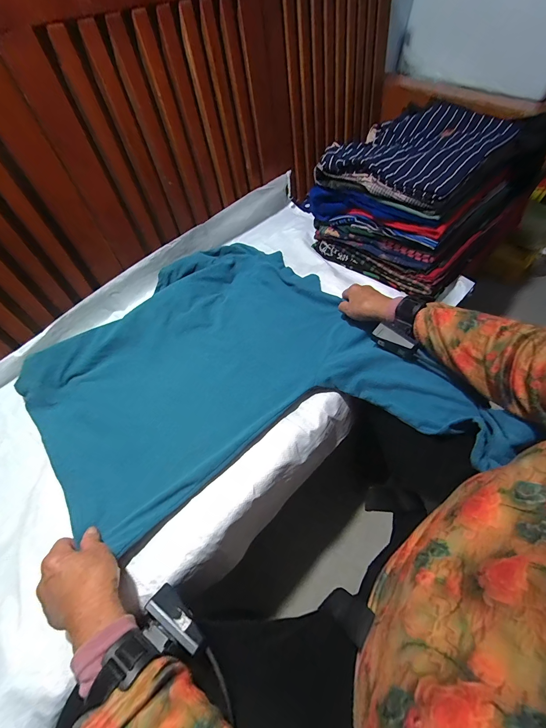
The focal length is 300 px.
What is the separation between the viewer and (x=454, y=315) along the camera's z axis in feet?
1.391

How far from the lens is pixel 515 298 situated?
1279 millimetres

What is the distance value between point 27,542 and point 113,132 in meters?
0.648

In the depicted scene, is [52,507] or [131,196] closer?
[52,507]

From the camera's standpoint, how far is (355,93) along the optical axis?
0.877 metres

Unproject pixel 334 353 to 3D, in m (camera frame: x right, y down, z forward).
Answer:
(0.111, -0.019, 0.551)

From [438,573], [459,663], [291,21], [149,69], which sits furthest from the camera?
[291,21]

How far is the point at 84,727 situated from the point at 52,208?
0.640 m

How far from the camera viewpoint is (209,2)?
529 millimetres

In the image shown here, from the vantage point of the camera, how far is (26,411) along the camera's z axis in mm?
528

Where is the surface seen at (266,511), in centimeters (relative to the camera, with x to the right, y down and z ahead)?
(-1.1, 26.2, 53.9)

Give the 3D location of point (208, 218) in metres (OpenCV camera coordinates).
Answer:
(-0.155, -0.348, 0.725)

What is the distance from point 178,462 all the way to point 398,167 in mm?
665

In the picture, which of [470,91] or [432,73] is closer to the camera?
[470,91]

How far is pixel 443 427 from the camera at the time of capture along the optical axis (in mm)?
415

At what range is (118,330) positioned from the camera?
0.590 meters

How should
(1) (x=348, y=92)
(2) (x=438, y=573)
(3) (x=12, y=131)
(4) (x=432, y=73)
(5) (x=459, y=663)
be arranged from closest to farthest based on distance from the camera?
(5) (x=459, y=663) < (2) (x=438, y=573) < (3) (x=12, y=131) < (1) (x=348, y=92) < (4) (x=432, y=73)

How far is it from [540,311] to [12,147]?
70.97 inches

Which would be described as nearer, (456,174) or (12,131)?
(12,131)

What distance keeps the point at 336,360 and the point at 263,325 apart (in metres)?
0.182

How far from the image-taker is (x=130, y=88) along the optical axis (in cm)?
51.0

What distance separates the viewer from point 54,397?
53.1 cm

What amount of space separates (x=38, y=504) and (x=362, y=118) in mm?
1245
